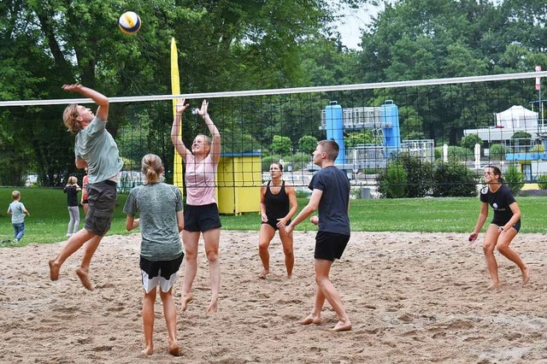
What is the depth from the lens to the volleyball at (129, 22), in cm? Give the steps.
Opposite edges: (118, 22), (141, 22)
True span across the line of sight ≈ 27.3 cm
Apparent span = 141 − 118 = 23 px
Focal length ≈ 770 px
Depth = focal length × true span ÷ apparent span = 770 × 27.3 ÷ 23 = 914.0 cm
